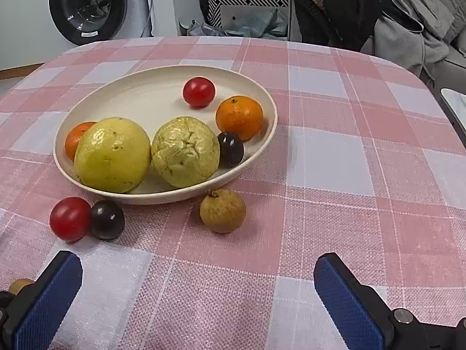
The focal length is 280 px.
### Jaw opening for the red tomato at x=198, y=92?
3.1 centimeters.

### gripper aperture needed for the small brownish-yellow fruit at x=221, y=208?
2.6 centimeters.

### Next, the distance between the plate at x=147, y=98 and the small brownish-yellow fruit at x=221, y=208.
18.7 centimeters.

